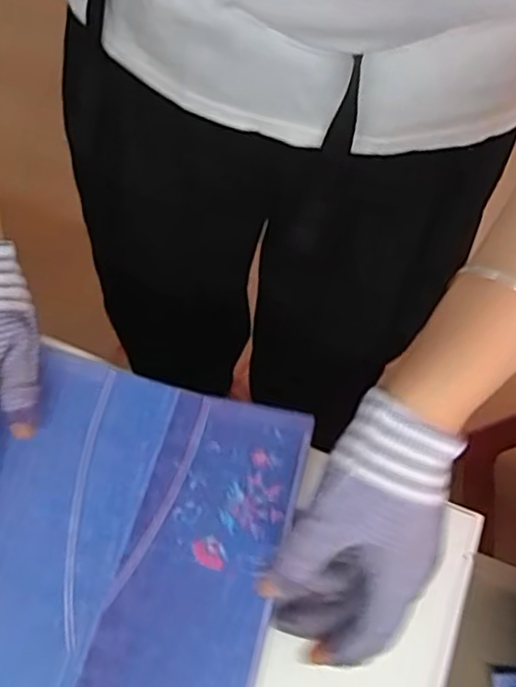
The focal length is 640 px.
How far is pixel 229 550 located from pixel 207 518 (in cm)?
2.3

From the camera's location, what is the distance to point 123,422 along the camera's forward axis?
402 millimetres

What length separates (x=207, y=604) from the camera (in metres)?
0.355

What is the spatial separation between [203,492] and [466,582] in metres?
0.167

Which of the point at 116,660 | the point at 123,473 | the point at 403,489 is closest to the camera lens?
the point at 403,489

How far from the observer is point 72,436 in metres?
0.391

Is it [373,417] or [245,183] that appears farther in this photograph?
[245,183]

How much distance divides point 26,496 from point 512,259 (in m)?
0.302

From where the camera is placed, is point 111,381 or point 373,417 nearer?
point 373,417

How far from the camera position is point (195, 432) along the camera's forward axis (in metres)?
0.404

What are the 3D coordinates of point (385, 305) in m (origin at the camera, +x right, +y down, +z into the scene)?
(0.117, -0.034, 0.615)

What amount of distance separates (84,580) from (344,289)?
0.343 m

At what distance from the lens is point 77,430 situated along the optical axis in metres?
0.393

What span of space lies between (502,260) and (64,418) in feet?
0.878

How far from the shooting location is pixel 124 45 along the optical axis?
0.445 meters

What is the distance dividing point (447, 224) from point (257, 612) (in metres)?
0.347

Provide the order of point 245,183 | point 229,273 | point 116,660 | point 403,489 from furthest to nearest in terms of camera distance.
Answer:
point 229,273, point 245,183, point 116,660, point 403,489

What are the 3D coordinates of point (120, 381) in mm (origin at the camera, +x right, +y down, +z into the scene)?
(-91, 26, 412)

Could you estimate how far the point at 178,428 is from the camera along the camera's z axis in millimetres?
405

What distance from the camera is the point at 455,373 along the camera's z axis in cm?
31.1

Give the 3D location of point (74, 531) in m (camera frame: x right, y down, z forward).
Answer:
(-0.109, 0.112, 0.368)

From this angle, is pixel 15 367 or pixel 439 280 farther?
pixel 439 280

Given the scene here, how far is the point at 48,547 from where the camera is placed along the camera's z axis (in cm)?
36.3
